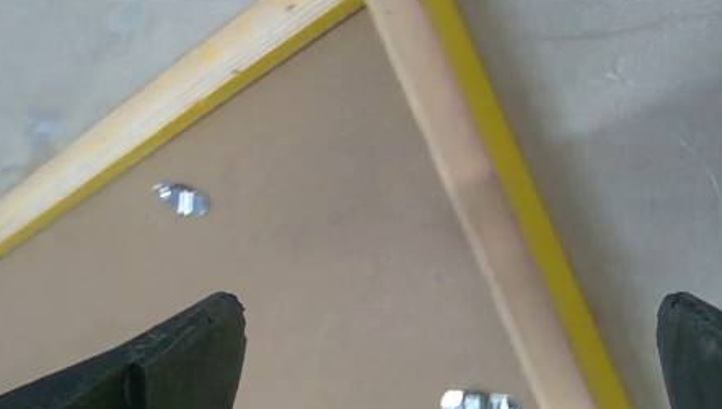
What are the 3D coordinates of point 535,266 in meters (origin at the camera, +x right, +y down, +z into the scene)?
(0.045, 0.016, 0.178)

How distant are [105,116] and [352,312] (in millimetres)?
124

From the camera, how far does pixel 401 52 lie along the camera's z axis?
0.190 meters

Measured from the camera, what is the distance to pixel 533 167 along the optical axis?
0.608ft

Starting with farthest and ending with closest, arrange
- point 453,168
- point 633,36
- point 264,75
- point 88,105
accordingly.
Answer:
point 88,105
point 264,75
point 453,168
point 633,36

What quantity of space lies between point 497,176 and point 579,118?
2.6cm

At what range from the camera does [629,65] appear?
168 mm

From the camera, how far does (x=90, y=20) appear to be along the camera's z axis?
0.274m

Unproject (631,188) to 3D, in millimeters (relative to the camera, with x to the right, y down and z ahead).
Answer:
(68, -4, 171)

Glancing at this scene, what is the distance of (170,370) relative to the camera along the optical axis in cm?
11.5

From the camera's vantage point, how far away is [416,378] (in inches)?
8.44

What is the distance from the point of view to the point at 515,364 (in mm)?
195

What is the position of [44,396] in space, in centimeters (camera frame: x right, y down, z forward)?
(-4.0, 2.5, 9.5)

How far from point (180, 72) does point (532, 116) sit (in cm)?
11.9

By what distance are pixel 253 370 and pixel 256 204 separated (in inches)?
2.31

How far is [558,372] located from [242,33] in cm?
13.6

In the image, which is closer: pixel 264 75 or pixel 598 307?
pixel 598 307

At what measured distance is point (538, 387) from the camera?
18.3cm

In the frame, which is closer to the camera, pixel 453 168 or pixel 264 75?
pixel 453 168

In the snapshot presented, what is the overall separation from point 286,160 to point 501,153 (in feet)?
0.253

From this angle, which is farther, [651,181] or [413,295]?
[413,295]

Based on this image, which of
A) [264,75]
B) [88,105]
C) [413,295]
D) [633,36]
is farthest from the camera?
[88,105]

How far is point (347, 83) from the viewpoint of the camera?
8.47 inches
